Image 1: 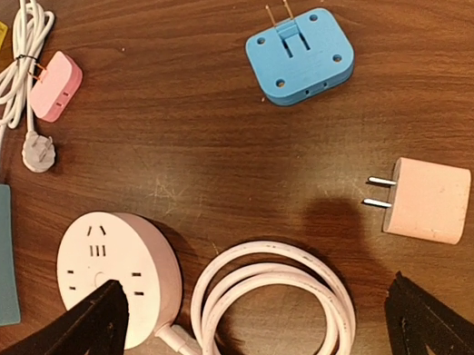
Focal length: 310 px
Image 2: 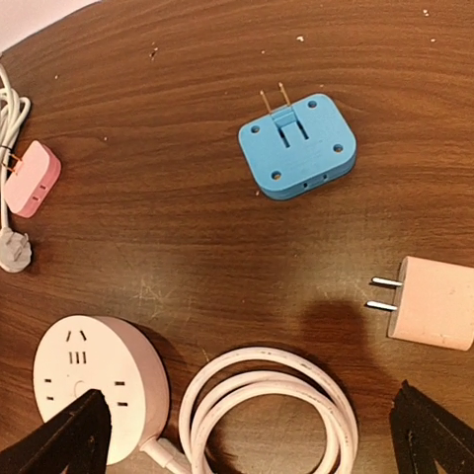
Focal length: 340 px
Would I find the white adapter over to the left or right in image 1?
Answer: Left
